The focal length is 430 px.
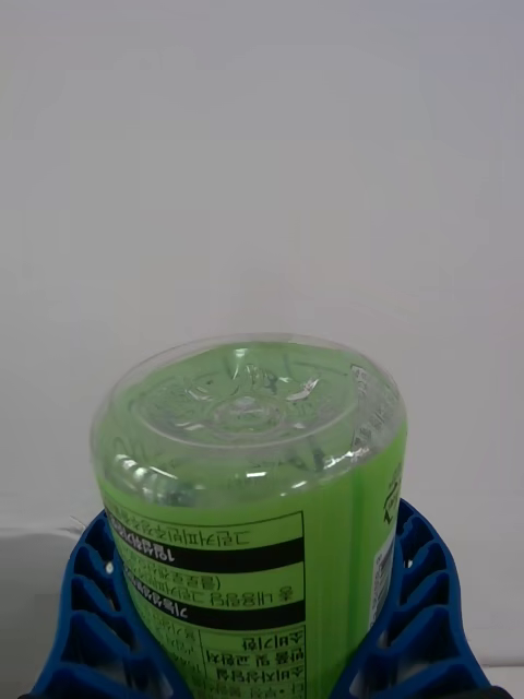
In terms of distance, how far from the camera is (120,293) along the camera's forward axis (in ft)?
1.043

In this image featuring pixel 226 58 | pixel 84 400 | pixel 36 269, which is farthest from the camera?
pixel 84 400

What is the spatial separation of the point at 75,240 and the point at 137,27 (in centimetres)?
14.5

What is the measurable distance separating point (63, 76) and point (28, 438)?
0.284m

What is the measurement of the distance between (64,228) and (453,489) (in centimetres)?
40.1

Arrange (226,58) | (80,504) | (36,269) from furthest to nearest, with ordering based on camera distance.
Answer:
(80,504), (36,269), (226,58)

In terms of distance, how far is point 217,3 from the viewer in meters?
0.273

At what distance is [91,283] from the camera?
0.315 m

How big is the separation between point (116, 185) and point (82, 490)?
0.278 metres

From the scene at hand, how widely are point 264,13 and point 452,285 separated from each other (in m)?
0.224

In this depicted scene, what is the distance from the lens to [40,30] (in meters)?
0.275

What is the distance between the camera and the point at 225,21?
275 millimetres

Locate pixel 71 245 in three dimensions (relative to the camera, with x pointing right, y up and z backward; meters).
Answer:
(-0.135, 0.078, -0.310)

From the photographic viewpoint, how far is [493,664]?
1.669 feet

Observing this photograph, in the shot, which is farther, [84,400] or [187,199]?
[84,400]

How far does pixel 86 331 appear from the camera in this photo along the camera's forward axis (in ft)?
1.083

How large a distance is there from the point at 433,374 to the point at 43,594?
1.359 ft

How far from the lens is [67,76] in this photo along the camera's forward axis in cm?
28.3

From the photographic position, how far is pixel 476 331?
0.329m

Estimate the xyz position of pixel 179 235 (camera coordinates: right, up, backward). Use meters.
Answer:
(-0.055, 0.083, -0.305)

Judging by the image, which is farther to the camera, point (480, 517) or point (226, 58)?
point (480, 517)

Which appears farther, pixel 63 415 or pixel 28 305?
pixel 63 415

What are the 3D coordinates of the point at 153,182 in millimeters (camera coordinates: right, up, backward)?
(-73, 119, -300)
